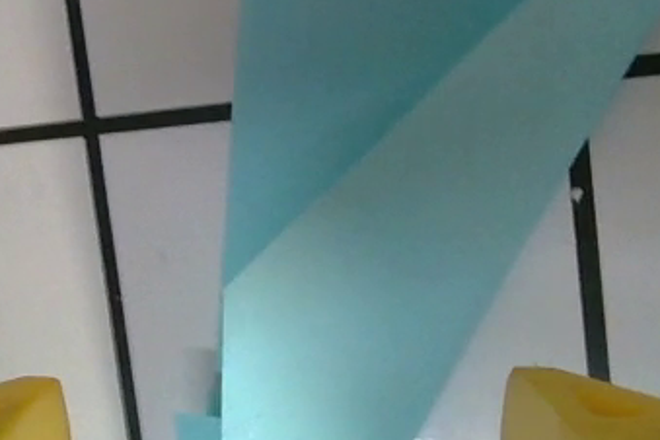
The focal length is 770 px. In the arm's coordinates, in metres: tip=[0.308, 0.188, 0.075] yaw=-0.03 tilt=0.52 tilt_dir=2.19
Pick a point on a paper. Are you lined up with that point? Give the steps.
Paper: pixel (431, 65)
Where the gripper would land: (369, 305)
Error right in the image ≈ 0.010 m
Error up in the image ≈ 0.044 m
Image right, in the arm's axes = (cos(yaw), sin(yaw)) = (cos(-0.03), sin(-0.03)) = (1.000, -0.030)
Image up, in the arm's axes = (-sin(yaw), cos(yaw)) = (0.030, 1.000)
Move = error right × image right + error up × image up = 0.010 × (1.000, -0.030) + 0.044 × (0.030, 1.000) = (0.011, 0.044) m
Target = tip + move = (0.308, 0.188) + (0.011, 0.044) = (0.319, 0.232) m
Length of the move = √(0.011² + 0.044²) = 0.045 m
Lined up (within 0.02 m)? 0.045 ≥ 0.02, so no
